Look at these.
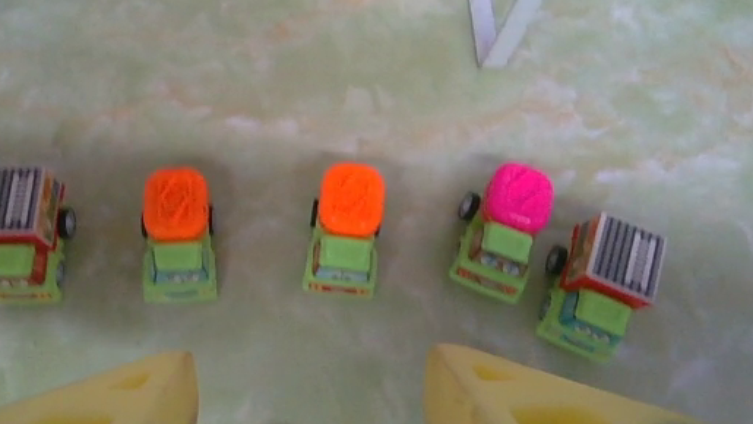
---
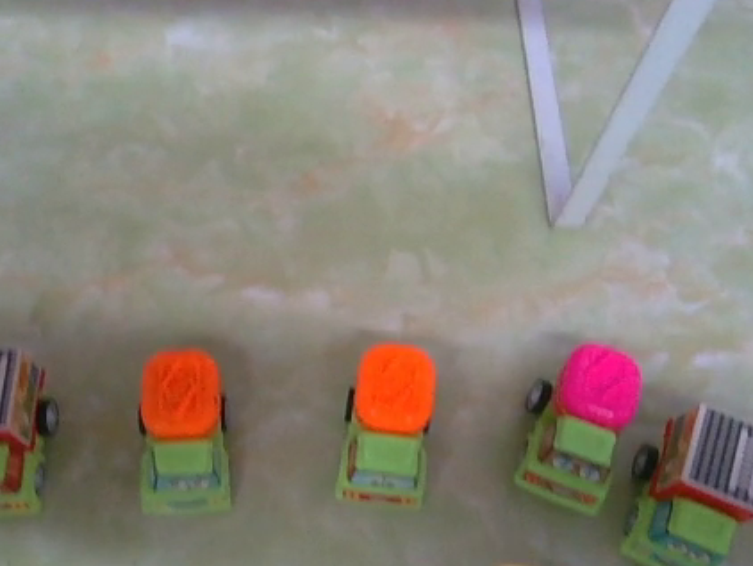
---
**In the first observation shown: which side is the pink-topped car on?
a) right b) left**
a

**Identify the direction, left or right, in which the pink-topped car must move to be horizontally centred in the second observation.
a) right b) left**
b

